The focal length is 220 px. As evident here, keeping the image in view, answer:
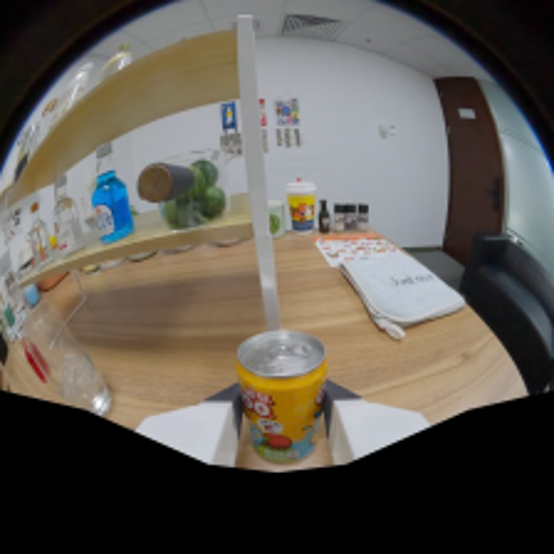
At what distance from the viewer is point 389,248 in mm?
487

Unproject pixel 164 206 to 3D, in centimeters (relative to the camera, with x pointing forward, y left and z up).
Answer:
(13.6, 8.2, 5.2)

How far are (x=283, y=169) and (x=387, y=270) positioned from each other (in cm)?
167.9

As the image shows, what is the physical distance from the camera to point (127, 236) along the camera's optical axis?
16.1 centimetres

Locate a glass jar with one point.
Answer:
[179, 196]

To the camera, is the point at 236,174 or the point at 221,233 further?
the point at 236,174

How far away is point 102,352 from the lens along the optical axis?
0.769ft

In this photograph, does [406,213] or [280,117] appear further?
[406,213]

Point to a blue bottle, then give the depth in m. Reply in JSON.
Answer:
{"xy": [112, 204], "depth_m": 0.138}

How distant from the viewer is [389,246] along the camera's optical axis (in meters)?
0.50

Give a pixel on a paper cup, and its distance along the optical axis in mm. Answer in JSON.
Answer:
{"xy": [300, 206], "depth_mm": 556}

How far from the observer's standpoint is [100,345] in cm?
24.8

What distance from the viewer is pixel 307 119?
4.975 ft

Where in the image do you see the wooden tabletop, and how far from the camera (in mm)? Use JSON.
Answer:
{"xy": [186, 322], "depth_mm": 300}

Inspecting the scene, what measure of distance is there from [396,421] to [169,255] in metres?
0.62

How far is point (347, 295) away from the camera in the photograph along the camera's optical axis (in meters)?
0.33

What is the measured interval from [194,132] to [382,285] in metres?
1.97

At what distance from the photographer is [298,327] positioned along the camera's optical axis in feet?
0.91

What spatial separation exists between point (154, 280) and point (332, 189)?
1.82 meters

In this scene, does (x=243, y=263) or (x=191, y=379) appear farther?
(x=243, y=263)

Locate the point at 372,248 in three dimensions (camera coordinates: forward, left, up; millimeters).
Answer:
(491, -233, 74)

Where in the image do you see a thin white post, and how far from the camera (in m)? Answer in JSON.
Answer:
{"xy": [258, 186], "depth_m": 0.127}

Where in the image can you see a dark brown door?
(463, 161)
